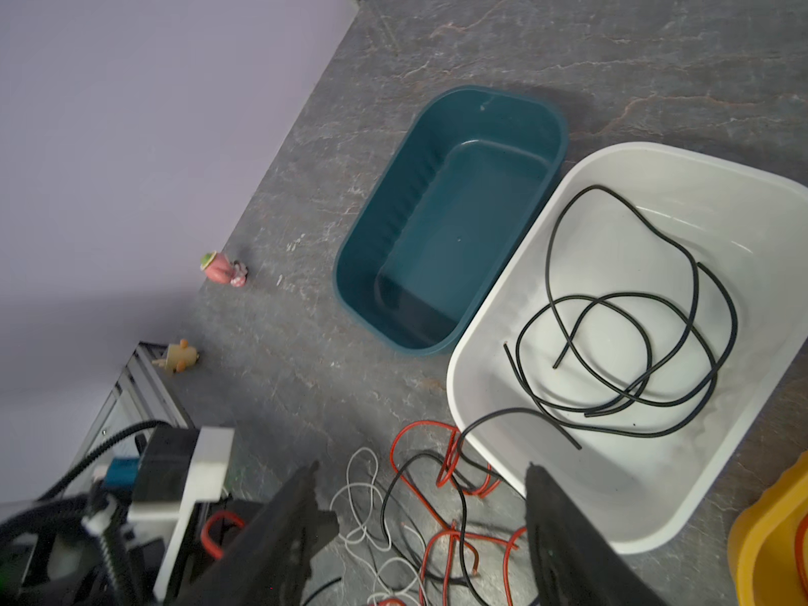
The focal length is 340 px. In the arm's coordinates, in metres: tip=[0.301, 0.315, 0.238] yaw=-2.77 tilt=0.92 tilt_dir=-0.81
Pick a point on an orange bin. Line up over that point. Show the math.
Orange bin: at (759, 541)
Where the gripper would land: (536, 444)
Offset right in the image ≈ 0.112 m
Offset up in the image ≈ -0.038 m
Image right, in the arm's axes = (cos(yaw), sin(yaw)) = (cos(-2.77), sin(-2.77)) = (-0.932, -0.363)
Image up, in the arm's axes = (-sin(yaw), cos(yaw)) = (0.363, -0.932)
Move = offset right * image right + offset up * image up = 0.112 * (-0.932, -0.363) + (-0.038) * (0.363, -0.932) = (-0.118, -0.005) m
Goal = tip + move = (0.301, 0.315) + (-0.118, -0.005) = (0.183, 0.310) m
Distance to move = sqrt((-0.118)^2 + (-0.005)^2) = 0.118 m
Lined up to begin with (within 0.02 m)? 0.118 >= 0.02, so no
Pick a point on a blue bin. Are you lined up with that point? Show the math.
Blue bin: at (466, 184)
Where the gripper would land: (536, 444)
Offset right in the image ≈ -0.043 m
Offset up in the image ≈ 0.255 m
Image right, in the arm's axes = (cos(yaw), sin(yaw)) = (cos(-2.77), sin(-2.77)) = (-0.932, -0.363)
Image up, in the arm's axes = (-sin(yaw), cos(yaw)) = (0.363, -0.932)
Move = offset right * image right + offset up * image up = -0.043 * (-0.932, -0.363) + 0.255 * (0.363, -0.932) = (0.133, -0.222) m
Goal = tip + move = (0.301, 0.315) + (0.133, -0.222) = (0.434, 0.093) m
Distance to move = sqrt(0.133^2 + (-0.222)^2) = 0.259 m
Lined up (within 0.02 m)? 0.259 >= 0.02, so no
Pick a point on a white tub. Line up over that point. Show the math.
White tub: at (752, 223)
Where the gripper would land: (536, 444)
Offset right in the image ≈ 0.167 m
Offset up in the image ≈ 0.136 m
Image right, in the arm's axes = (cos(yaw), sin(yaw)) = (cos(-2.77), sin(-2.77)) = (-0.932, -0.363)
Image up, in the arm's axes = (-sin(yaw), cos(yaw)) = (0.363, -0.932)
Move = offset right * image right + offset up * image up = 0.167 * (-0.932, -0.363) + 0.136 * (0.363, -0.932) = (-0.106, -0.187) m
Goal = tip + move = (0.301, 0.315) + (-0.106, -0.187) = (0.195, 0.128) m
Distance to move = sqrt((-0.106)^2 + (-0.187)^2) = 0.215 m
Lined up to begin with (within 0.02 m)? 0.215 >= 0.02, so no
